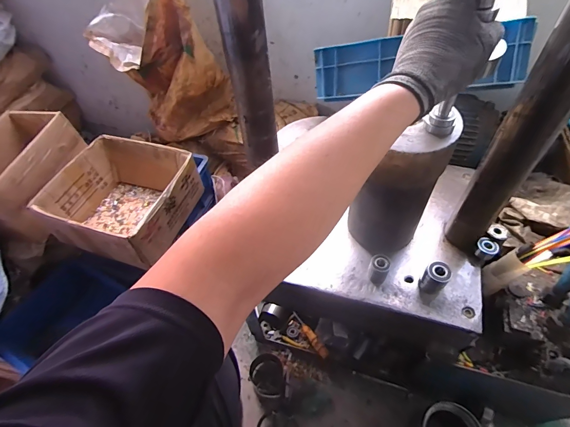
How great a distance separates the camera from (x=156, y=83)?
1186 millimetres

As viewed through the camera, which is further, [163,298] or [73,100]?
[73,100]

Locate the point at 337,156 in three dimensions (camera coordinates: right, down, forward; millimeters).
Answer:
(45, -48, 280)

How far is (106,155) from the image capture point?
94.1 cm

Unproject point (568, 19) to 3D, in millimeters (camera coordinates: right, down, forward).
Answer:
(290, -199, 337)

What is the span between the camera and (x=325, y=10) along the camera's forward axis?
3.171 ft

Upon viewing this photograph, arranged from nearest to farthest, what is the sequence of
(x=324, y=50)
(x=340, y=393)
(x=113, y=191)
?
(x=324, y=50)
(x=340, y=393)
(x=113, y=191)

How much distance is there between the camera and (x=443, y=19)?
0.321 m

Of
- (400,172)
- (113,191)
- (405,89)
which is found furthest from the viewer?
(113,191)

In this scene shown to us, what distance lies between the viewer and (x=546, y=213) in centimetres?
70.6

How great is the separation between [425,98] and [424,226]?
40.4 cm

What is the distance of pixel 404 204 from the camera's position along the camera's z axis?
1.733 ft

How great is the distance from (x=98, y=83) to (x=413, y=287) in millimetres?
1496

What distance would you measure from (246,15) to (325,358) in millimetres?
858

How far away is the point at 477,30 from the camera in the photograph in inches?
12.39

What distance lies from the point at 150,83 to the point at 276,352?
1.013 metres

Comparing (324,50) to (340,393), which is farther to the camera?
(340,393)

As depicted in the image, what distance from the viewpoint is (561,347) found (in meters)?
0.596

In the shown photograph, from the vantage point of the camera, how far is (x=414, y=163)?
443mm

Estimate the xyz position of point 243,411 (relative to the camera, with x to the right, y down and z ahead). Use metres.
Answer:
(-0.111, 0.531, 0.881)

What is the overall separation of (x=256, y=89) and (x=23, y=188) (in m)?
0.706

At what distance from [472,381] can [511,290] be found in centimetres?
28.5
